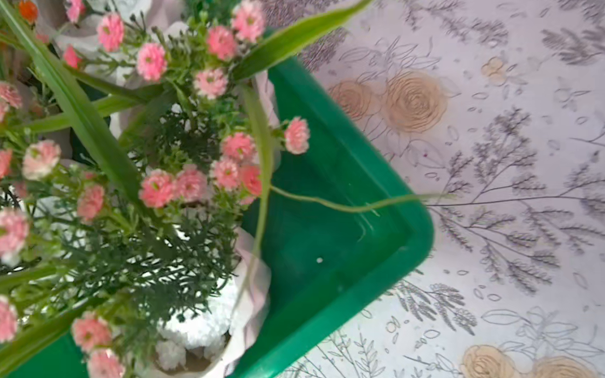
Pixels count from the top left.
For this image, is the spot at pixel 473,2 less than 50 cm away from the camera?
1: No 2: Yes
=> 2
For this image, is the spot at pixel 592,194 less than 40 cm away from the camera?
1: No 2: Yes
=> 2
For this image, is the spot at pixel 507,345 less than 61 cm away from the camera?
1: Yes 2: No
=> 1
